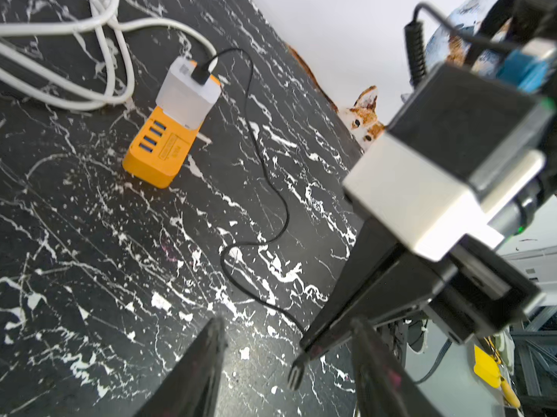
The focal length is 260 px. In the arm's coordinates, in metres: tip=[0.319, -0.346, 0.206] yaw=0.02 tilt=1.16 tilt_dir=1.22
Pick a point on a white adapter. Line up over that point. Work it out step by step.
White adapter: pixel (188, 89)
Where the gripper would land: (147, 343)
Gap right in the picture ≈ -0.038 m (measured in the arm's xy plane; from this camera angle, the point appears right of the landing spot)
Gap up in the picture ≈ 0.202 m
Picture right, in the arm's axes = (cos(yaw), sin(yaw)) = (cos(0.02), sin(0.02)) = (1.000, 0.020)
Picture up, in the arm's axes = (-sin(yaw), cos(yaw)) = (-0.020, 1.000)
Move = gap right * picture right + gap up * picture up = -0.038 * (1.000, 0.020) + 0.202 * (-0.020, 1.000) = (-0.042, 0.201) m
Target = tip + move = (0.319, -0.346) + (-0.042, 0.201) = (0.277, -0.145) m
Distance to move = sqrt((-0.042)^2 + 0.201^2) = 0.205 m
Already lined up (within 0.02 m)? 0.205 >= 0.02, so no
